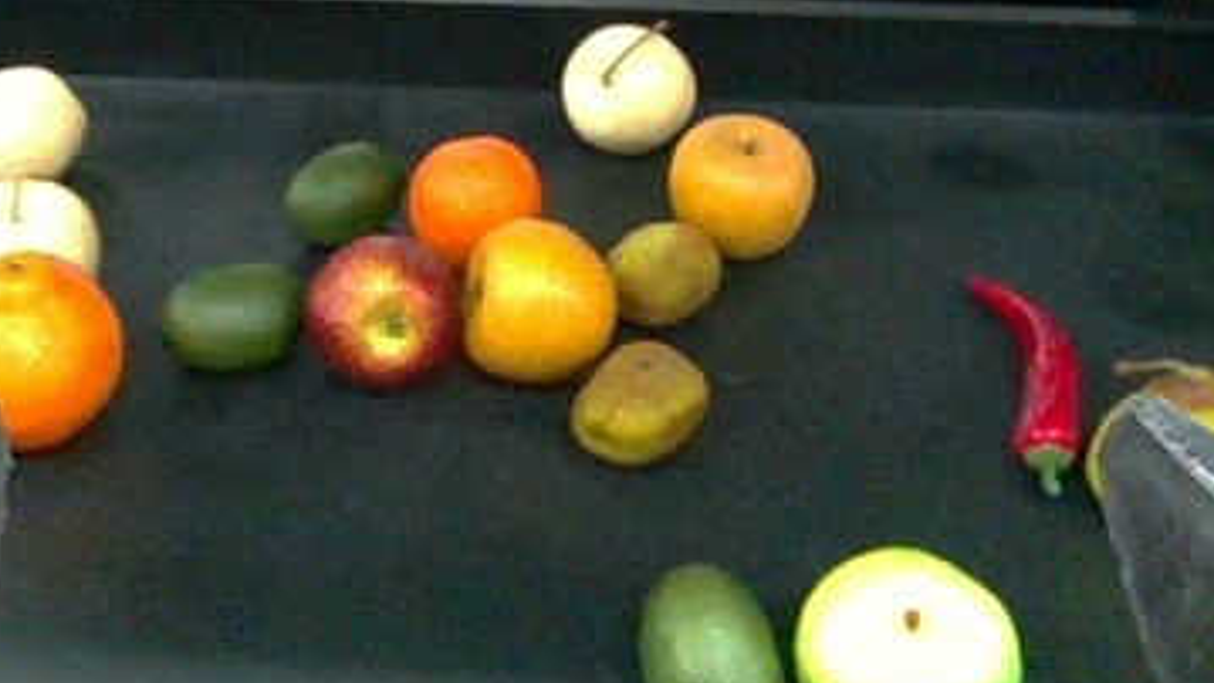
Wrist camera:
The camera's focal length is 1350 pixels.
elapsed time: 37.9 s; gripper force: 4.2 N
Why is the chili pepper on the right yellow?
The chili pepper is actually red, with a green stem.
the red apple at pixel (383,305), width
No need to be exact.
roughly 79 mm
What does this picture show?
It shows assorted fruit and a red chili pepper spread out on a dark surface, with part of a gripper at the edge.
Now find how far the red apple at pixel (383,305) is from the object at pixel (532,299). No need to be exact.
roughly 76 mm
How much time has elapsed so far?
The elapsed time is 37.9 s.
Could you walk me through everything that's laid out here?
A variety of fruit is scattered over a dark surface, with a loose cluster of red, orange, yellow, brown and dark green pieces in the upper middle. Pale round fruit and an orange one sit at the left edge, and a curved red chili pepper lies on the right. At the bottom are a green oval fruit and a bright yellow-green round one, and a greyish gripper finger shows at the right edge.
